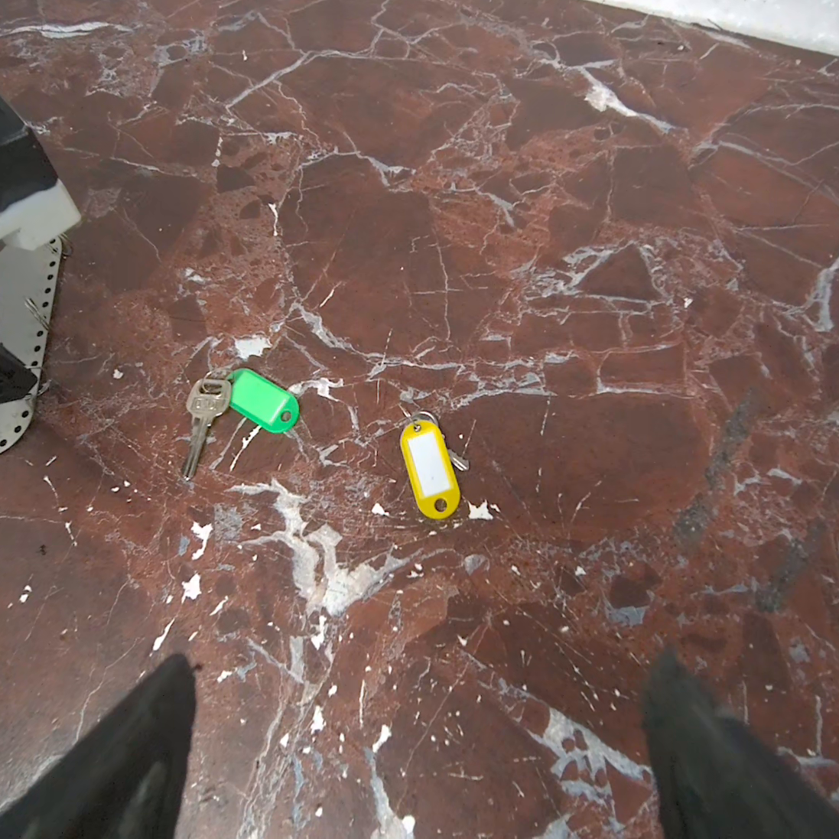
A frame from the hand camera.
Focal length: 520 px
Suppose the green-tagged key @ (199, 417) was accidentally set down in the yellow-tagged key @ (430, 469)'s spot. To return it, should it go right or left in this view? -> Left
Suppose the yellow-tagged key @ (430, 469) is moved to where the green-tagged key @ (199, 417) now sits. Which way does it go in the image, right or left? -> Left
